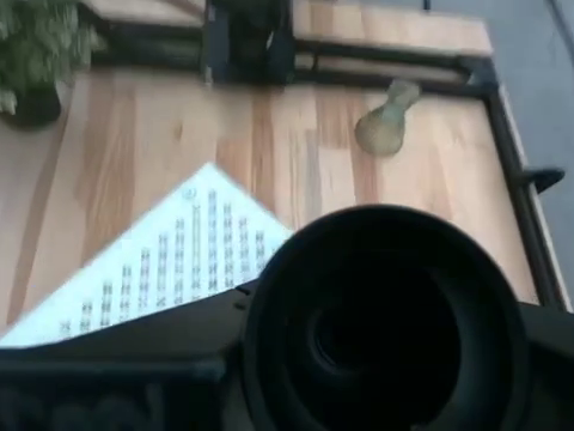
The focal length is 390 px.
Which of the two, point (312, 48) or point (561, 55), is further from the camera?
point (561, 55)

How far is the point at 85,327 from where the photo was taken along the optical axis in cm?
25.0

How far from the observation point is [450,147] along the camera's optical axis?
1.797ft

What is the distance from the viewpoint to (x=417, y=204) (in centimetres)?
50.3

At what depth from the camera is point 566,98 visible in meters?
1.956

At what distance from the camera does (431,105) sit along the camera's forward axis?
0.574m

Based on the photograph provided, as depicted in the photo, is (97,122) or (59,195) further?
(97,122)

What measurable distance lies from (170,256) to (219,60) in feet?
1.105

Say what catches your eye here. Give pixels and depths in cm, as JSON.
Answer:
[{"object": "board", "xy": [160, 281], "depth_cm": 26.7}]

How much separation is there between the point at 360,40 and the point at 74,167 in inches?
17.55

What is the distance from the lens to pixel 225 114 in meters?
0.517

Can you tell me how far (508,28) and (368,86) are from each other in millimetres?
2109

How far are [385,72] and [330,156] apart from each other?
0.583 ft

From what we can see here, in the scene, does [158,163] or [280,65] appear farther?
[280,65]

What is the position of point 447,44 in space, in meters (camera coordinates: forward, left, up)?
(0.626, -0.266, 0.281)

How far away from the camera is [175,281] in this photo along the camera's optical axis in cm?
26.9

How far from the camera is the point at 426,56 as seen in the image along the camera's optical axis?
1.945ft

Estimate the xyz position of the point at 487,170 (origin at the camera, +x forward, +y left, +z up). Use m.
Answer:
(0.539, -0.286, 0.064)
